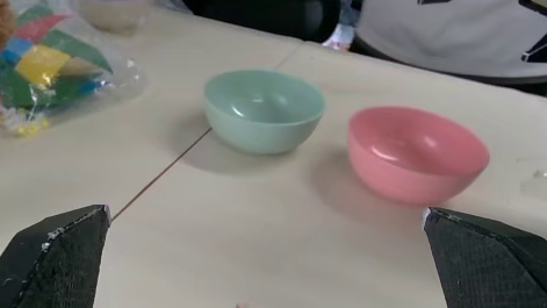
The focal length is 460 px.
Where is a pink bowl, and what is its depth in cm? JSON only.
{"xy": [414, 156], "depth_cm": 46.8}
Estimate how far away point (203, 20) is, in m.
0.797
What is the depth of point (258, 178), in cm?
44.1
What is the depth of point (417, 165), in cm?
46.3
